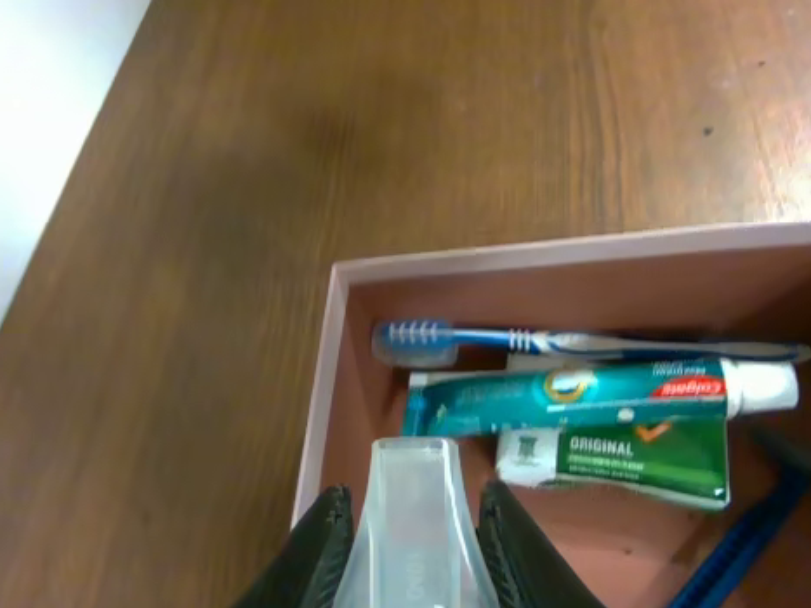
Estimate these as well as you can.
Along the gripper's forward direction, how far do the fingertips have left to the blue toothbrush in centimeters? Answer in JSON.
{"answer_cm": 14.8}

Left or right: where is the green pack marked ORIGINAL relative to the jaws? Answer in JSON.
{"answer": "right"}

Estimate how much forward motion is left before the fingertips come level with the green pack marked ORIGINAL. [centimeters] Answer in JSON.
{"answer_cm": 10.1}

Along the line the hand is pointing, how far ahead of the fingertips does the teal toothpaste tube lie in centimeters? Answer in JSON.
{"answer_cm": 10.7}

